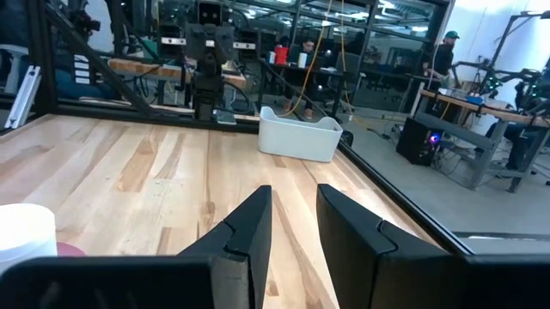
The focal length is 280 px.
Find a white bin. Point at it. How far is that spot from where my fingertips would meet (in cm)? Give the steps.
Where the fingertips would meet: at (302, 202), depth ≈ 10.9 cm
White bin: at (295, 138), depth ≈ 63.5 cm
Forward = object depth − fingertip depth = 63.5 − 10.9 = 52.6 cm
Right of the fingertips ≈ 3.5 cm
Down from the fingertips ≈ -5.5 cm
Total distance = √(forward² + right² + down²) = √(52.6² + 3.5² + (-5.5)²) = 53.0 cm
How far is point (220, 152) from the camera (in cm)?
61.8
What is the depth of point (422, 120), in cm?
350.9
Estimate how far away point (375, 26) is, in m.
4.348
